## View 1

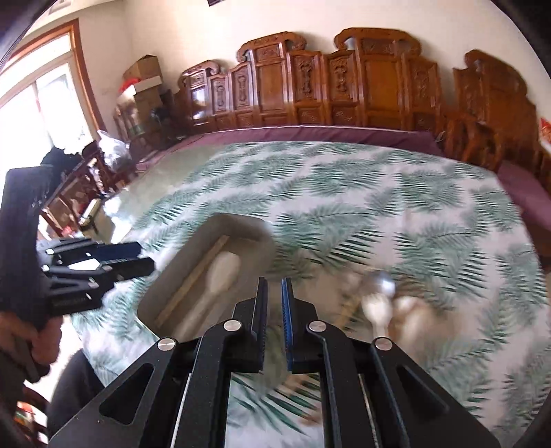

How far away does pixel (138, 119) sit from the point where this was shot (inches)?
55.4

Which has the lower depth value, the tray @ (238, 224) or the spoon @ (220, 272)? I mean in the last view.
spoon

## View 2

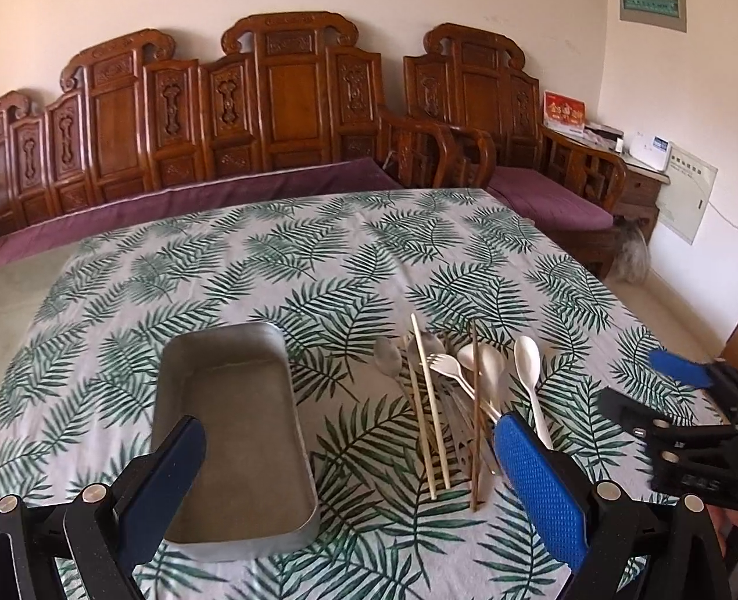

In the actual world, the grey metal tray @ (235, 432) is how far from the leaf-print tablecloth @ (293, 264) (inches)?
11.3

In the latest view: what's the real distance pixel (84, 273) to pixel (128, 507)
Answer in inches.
24.8

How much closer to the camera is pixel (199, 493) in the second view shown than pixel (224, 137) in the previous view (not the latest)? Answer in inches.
41.5

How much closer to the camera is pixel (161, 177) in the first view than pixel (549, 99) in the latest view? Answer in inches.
28.3

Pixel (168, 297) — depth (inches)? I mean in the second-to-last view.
10.7

